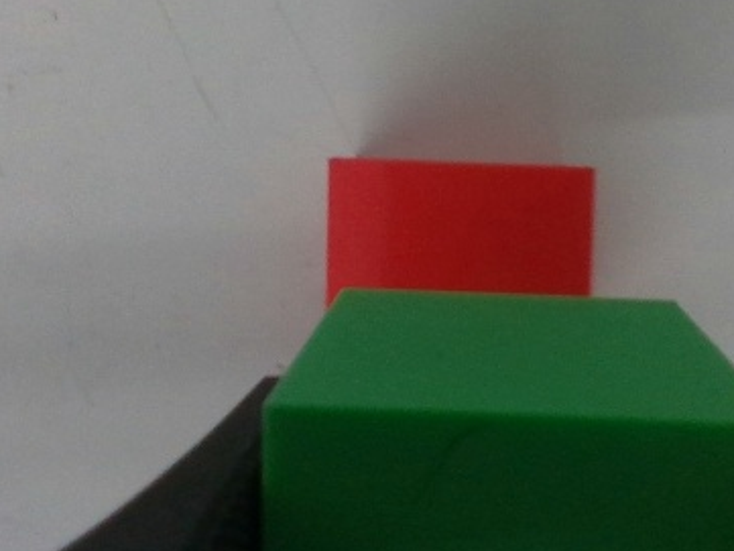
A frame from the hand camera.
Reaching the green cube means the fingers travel 0 centimetres right, 2 centimetres up and 2 centimetres back.
